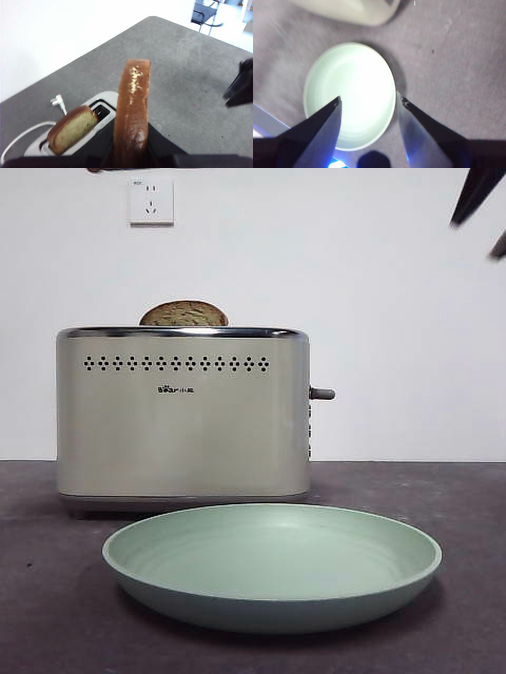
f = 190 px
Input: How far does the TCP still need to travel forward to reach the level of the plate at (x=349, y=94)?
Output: 229mm
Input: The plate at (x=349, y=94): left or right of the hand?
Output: left
